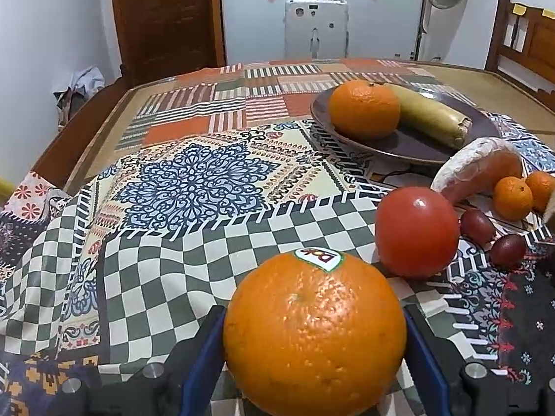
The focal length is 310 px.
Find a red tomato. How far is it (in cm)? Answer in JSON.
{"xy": [418, 228], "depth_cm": 14.1}
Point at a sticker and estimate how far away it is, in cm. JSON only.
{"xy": [327, 260], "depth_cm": 10.3}
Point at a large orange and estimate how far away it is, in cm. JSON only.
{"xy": [314, 336], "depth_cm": 8.4}
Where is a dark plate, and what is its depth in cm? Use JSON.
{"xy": [409, 146], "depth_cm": 26.1}
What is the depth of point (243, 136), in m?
0.294
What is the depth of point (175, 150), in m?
0.281
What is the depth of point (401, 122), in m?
0.284
